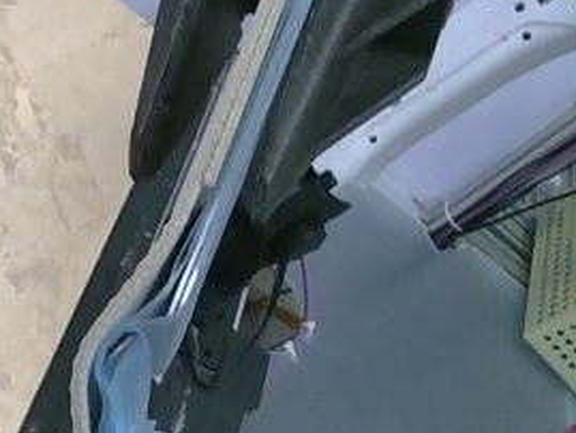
<question>The spot at (362, 296): less than 390 mm from camera? Write 1 for yes and 0 for no.</question>
<answer>0</answer>
<question>How far back from the lens is the spot at (290, 429)? Reply in plain English.</question>
<answer>It's roughly 649 mm from the lens.</answer>
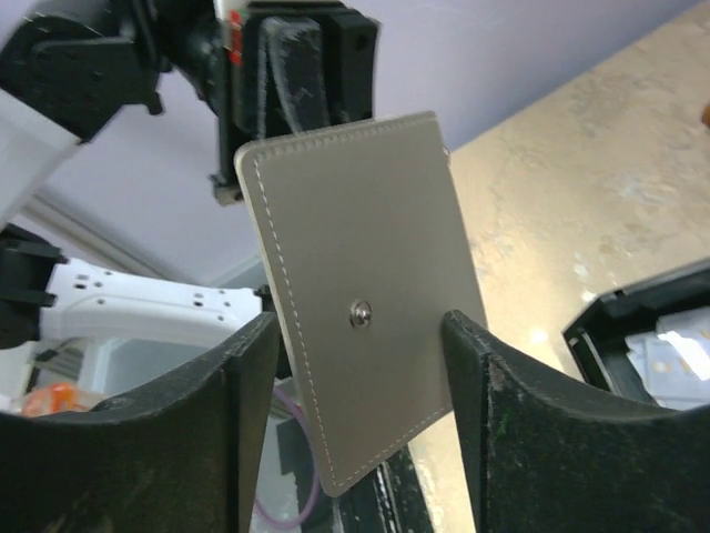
<question>The spot at (364, 282): less than 200 mm from camera? Write 1 for yes and 0 for no.</question>
<answer>1</answer>
<question>How far back from the lens is the spot at (649, 51)? Reply in plain English.</question>
<answer>It's roughly 598 mm from the lens.</answer>
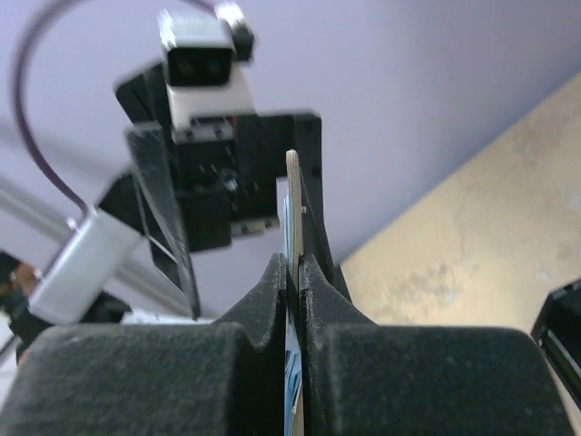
<question>The spot at (366, 34): less than 300 mm from camera? Write 1 for yes and 0 for no.</question>
<answer>0</answer>
<question>How far back from the lens is the spot at (310, 183)? Reply in plain English.</question>
<answer>It's roughly 252 mm from the lens.</answer>
